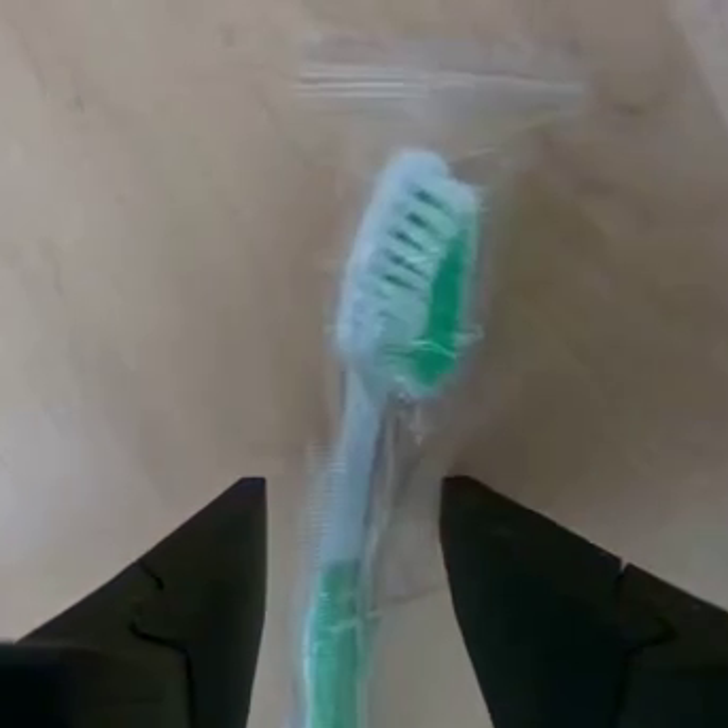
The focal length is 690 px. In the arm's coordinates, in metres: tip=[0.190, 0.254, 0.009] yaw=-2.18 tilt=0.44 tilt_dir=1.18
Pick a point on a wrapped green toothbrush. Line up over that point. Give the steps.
Wrapped green toothbrush: at (395, 319)
Where the gripper would land: (363, 487)
Gap right in the picture ≈ 0.002 m
Gap up in the picture ≈ 0.028 m
Picture right, in the arm's axes = (cos(yaw), sin(yaw)) = (cos(-2.18), sin(-2.18)) = (-0.572, -0.820)
Picture up, in the arm's axes = (-sin(yaw), cos(yaw)) = (0.820, -0.572)
Move = gap right × picture right + gap up × picture up = 0.002 × (-0.572, -0.820) + 0.028 × (0.820, -0.572) = (0.022, -0.018) m
Target = tip + move = (0.190, 0.254) + (0.022, -0.018) = (0.212, 0.236) m
Distance to move = √(0.022² + (-0.018)²) = 0.028 m
Lined up before the move (within 0.02 m)? 0.028 ≥ 0.02, so no
